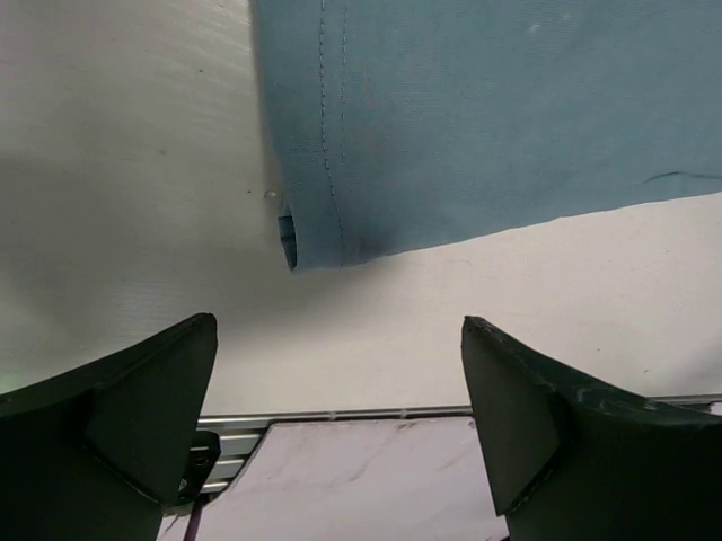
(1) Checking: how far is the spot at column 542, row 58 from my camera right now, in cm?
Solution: 13.6 centimetres.
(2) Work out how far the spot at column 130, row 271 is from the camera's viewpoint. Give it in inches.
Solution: 5.7 inches.
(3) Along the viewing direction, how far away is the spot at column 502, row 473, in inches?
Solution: 4.2 inches.
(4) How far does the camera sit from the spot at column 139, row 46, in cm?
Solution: 10.2 centimetres.
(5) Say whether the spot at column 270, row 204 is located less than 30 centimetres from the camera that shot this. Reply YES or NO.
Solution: YES.
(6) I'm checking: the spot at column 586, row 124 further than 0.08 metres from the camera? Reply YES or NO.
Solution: YES.
